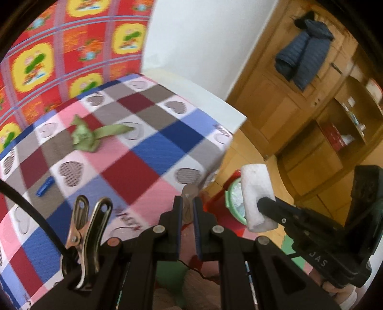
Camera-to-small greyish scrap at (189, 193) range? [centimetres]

12.2 cm

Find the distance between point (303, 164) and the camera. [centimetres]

115.7 cm

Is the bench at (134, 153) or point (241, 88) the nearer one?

the bench at (134, 153)

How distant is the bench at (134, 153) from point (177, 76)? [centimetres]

38.9 cm

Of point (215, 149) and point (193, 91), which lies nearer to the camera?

point (215, 149)

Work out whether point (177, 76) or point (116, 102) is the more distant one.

point (177, 76)

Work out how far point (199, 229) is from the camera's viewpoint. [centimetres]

8.0 cm

